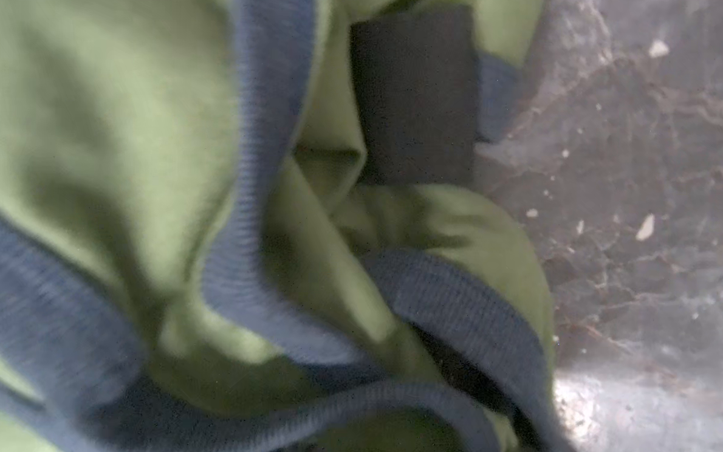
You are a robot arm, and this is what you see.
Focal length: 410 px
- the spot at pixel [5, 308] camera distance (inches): 3.1
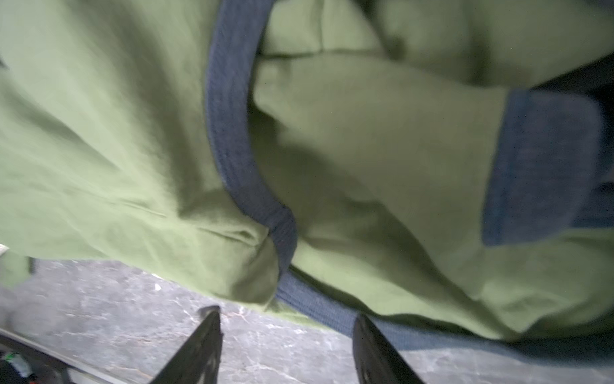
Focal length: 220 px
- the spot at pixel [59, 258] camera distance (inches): 8.0
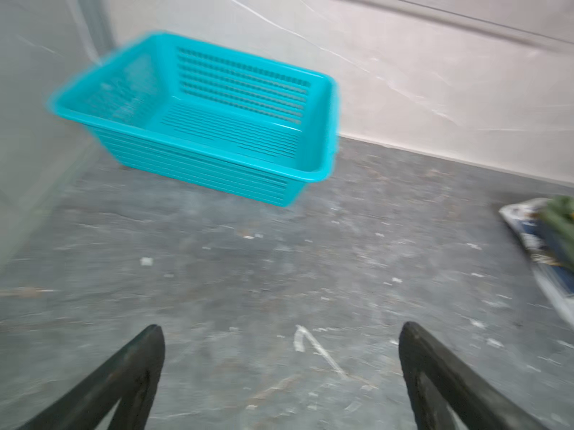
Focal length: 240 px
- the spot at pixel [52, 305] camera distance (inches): 10.1
